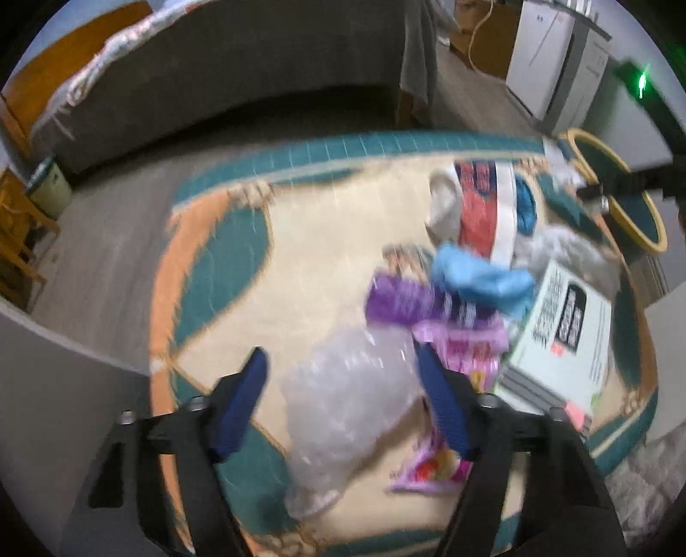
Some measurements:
### which is deeper the point at (135, 184) or the point at (293, 468)
A. the point at (135, 184) B. the point at (293, 468)
A

### Estimate the camera's range to the point at (183, 110).
A. 23.1 inches B. 34.6 inches
A

### ok so the point at (493, 149) and the point at (152, 216), which one is further away from the camera in this shot
A. the point at (152, 216) B. the point at (493, 149)
A

### Distance, the point at (135, 184) to the point at (152, 216)?
A. 6.4 inches B. 17.2 inches C. 10.5 inches
C

